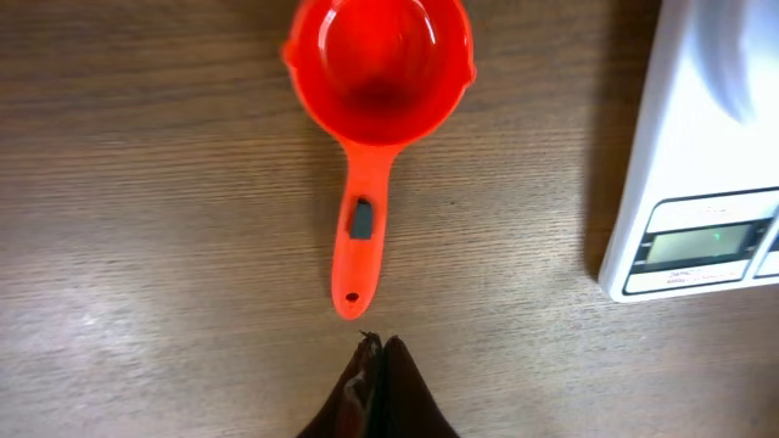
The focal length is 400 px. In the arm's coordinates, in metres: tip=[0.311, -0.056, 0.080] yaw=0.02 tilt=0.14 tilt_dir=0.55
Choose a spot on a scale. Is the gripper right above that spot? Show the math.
Scale: pixel (694, 245)
Going straight down, the gripper lands at: (366, 239)
Offset right in the picture ≈ 0.155 m
Offset up in the picture ≈ -0.011 m
Picture right, in the arm's axes = (cos(yaw), sin(yaw)) = (cos(0.02), sin(0.02)) = (1.000, 0.020)
Picture up, in the arm's axes = (-sin(yaw), cos(yaw)) = (-0.020, 1.000)
Move = offset right × picture right + offset up × picture up = 0.155 × (1.000, 0.020) + (-0.011) × (-0.020, 1.000) = (0.155, -0.008) m
Goal = tip + move = (0.311, -0.056) + (0.155, -0.008) = (0.466, -0.064) m
Distance to move = √(0.155² + (-0.008)²) = 0.155 m
Lined up (within 0.02 m)? 0.155 ≥ 0.02, so no
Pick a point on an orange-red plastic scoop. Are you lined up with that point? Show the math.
Orange-red plastic scoop: pixel (377, 52)
Going straight down, the gripper lands at: (366, 239)
Offset right in the picture ≈ 0.005 m
Offset up in the picture ≈ 0.070 m
Picture right, in the arm's axes = (cos(yaw), sin(yaw)) = (cos(0.02), sin(0.02)) = (1.000, 0.020)
Picture up, in the arm's axes = (-sin(yaw), cos(yaw)) = (-0.020, 1.000)
Move = offset right × picture right + offset up × picture up = 0.005 × (1.000, 0.020) + 0.070 × (-0.020, 1.000) = (0.004, 0.070) m
Goal = tip + move = (0.311, -0.056) + (0.004, 0.070) = (0.315, 0.014) m
Distance to move = √(0.004² + 0.070²) = 0.070 m
Lined up (within 0.02 m)? 0.070 ≥ 0.02, so no
